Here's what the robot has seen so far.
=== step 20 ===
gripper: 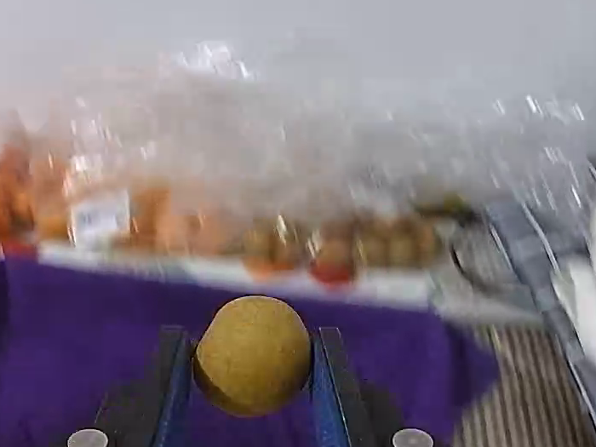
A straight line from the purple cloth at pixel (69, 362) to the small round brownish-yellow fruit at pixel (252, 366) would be 0.265 m long.
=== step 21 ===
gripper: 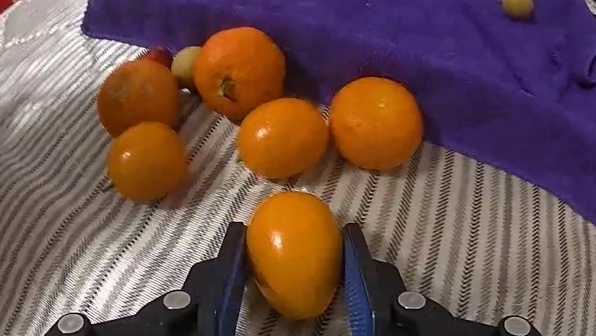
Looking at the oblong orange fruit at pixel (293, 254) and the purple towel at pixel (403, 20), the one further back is the purple towel.
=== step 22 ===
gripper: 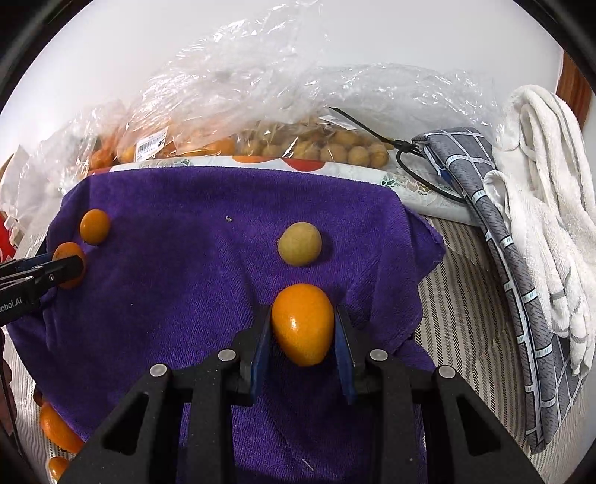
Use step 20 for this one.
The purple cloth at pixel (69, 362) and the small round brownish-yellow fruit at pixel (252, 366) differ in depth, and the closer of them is the small round brownish-yellow fruit.
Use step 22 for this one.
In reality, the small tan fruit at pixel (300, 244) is 0.027 m wide.
